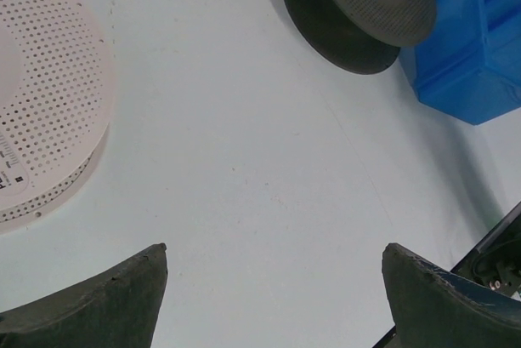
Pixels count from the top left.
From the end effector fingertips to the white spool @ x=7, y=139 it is 0.19 m.
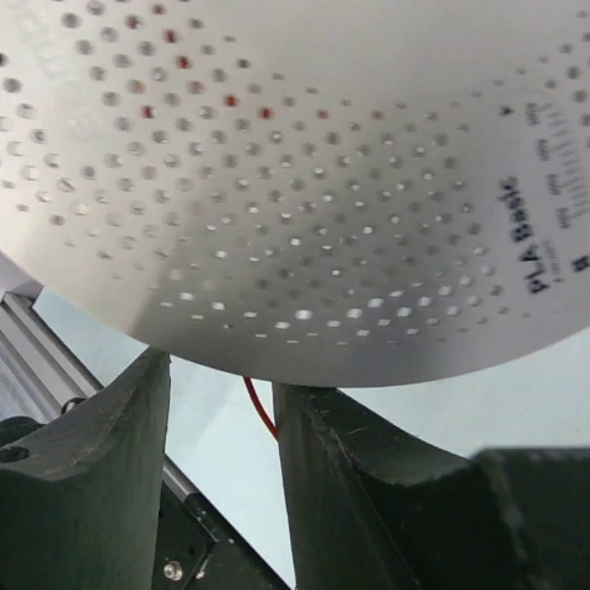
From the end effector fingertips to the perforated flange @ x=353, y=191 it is 0.07 m.
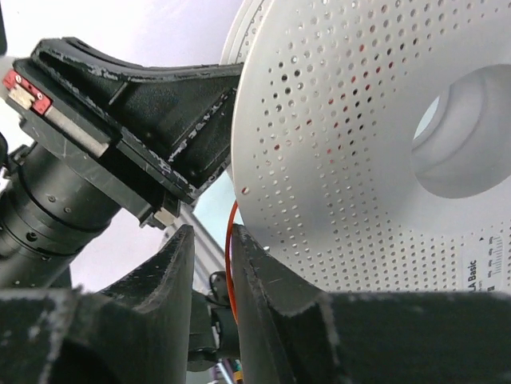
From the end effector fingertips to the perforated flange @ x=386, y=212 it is 0.07 m.
